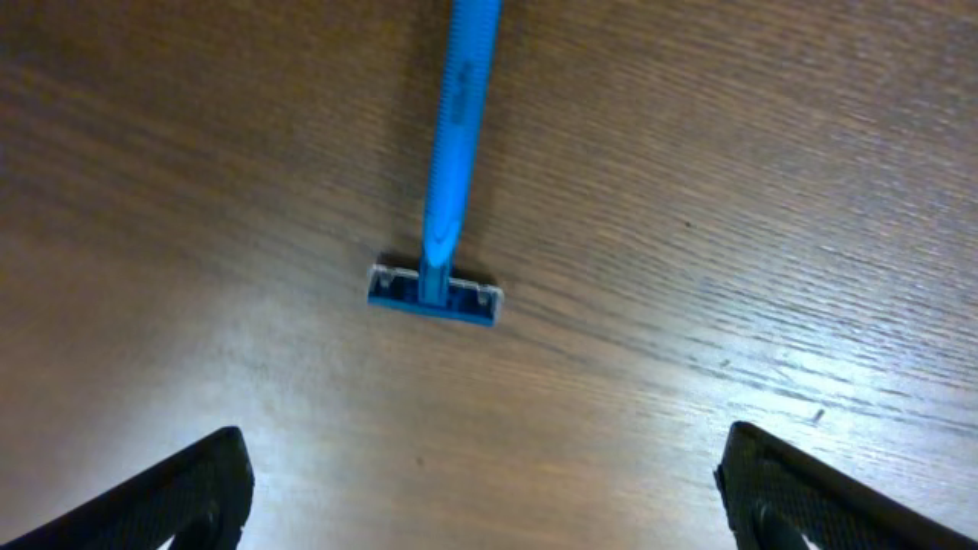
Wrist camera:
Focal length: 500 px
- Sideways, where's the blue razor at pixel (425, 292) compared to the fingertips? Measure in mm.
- 18 millimeters to the left.
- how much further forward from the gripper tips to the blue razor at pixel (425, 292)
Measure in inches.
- 2.4 inches.
